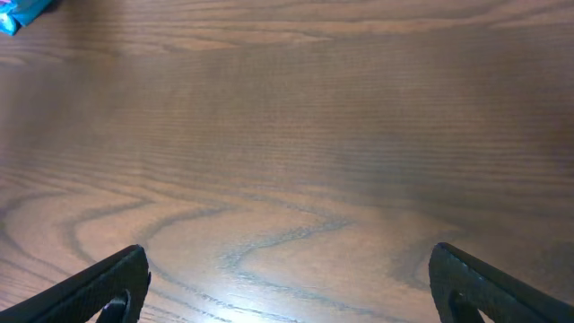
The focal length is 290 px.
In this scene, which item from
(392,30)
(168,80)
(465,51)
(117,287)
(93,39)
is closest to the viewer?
(117,287)

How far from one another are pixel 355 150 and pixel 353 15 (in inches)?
5.81

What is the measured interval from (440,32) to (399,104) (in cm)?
8.2

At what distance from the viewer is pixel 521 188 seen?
0.21m

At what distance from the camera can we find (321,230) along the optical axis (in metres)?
0.24

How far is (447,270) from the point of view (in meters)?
0.08

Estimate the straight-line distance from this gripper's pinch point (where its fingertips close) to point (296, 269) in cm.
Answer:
15.0

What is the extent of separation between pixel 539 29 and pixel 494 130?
10.1cm

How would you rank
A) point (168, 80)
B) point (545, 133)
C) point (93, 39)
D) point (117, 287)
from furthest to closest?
1. point (93, 39)
2. point (168, 80)
3. point (545, 133)
4. point (117, 287)

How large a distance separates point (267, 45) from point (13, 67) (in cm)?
40.4

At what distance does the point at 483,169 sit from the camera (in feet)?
0.73

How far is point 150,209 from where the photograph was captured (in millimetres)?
289

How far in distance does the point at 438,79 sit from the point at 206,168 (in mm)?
228

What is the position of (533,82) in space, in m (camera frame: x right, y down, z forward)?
(0.200, -0.062, 0.231)

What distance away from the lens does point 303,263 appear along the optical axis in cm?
23.4

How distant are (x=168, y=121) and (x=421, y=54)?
0.870 ft

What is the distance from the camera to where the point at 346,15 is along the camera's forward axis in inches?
11.82

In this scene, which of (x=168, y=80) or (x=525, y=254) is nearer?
(x=525, y=254)

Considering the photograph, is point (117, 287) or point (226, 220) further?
point (226, 220)

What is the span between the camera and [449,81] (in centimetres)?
25.0

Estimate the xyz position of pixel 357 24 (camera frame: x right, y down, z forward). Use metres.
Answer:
(0.074, -0.137, 0.293)

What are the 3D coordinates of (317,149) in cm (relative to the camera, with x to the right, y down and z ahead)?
(3.0, -1.0, 26.2)

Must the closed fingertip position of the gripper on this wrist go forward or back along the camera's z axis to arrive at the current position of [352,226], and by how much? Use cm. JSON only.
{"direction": "forward", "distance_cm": 13.9}

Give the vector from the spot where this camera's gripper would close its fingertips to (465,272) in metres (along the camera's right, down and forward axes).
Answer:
(0.046, -0.006, -0.022)

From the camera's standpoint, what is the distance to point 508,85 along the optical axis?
23.6cm

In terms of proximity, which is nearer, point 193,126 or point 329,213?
point 329,213

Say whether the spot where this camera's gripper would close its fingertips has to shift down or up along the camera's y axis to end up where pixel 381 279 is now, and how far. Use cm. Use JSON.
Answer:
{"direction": "down", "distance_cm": 5.4}
